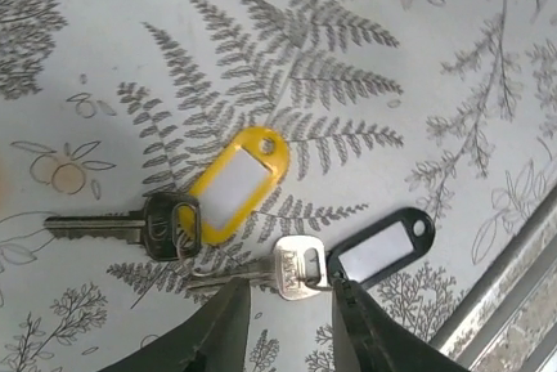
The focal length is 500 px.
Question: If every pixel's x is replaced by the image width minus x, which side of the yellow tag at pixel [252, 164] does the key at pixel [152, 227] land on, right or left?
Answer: right

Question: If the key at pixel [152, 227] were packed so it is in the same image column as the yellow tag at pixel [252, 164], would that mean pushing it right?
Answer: yes

